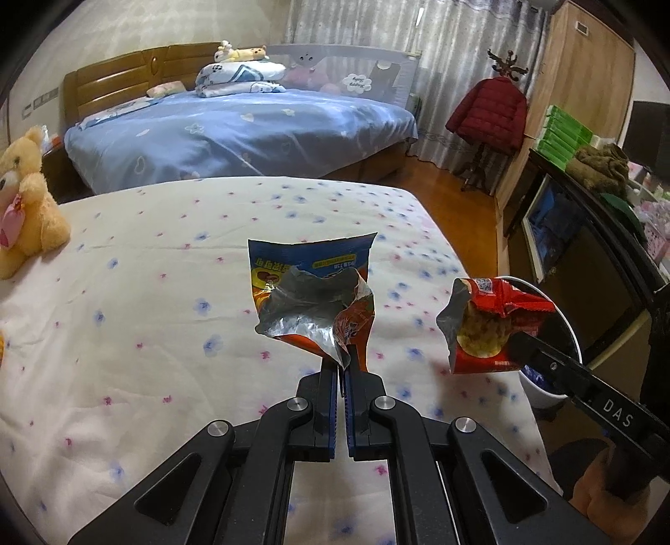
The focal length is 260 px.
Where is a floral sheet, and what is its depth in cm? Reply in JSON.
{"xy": [133, 343], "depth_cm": 15.7}
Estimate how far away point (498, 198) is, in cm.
172.9
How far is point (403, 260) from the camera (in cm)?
27.2
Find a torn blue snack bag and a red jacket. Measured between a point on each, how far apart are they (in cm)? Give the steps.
Torn blue snack bag: at (310, 290), depth ≈ 11.3 cm
Red jacket: at (489, 116), depth ≈ 146.4 cm
Offset across the image ≈ 182.5 cm
Depth offset = 146.4 − 11.3 = 135.1 cm
Distance = √(offset across the image² + depth offset²) = √(182.5² + 135.1²) = 227.1 cm
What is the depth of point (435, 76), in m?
1.67
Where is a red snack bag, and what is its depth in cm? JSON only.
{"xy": [485, 311], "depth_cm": 14.6}
